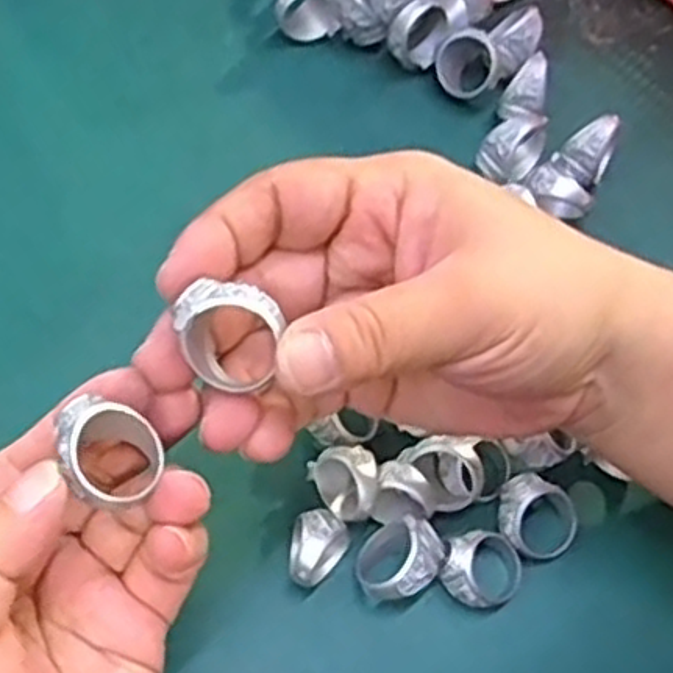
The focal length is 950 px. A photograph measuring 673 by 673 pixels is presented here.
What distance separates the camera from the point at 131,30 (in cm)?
42.9

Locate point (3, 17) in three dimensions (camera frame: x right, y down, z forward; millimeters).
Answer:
(-143, -133, 430)

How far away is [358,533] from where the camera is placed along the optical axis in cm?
32.7

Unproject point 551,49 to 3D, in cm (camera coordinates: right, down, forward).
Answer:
(9.2, -12.0, 43.9)

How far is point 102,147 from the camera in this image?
39.7cm

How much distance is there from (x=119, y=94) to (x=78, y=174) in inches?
1.66

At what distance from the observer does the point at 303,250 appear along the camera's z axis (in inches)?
10.45

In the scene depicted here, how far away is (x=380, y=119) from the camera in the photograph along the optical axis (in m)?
0.42

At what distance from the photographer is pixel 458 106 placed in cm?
41.9

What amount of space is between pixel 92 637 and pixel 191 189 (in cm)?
20.6

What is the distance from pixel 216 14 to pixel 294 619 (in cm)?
26.3

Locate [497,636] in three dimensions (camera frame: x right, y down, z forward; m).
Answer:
(0.055, 0.104, 0.318)

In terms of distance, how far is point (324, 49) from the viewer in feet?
1.40

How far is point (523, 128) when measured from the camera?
0.39 m

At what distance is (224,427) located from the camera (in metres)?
0.24
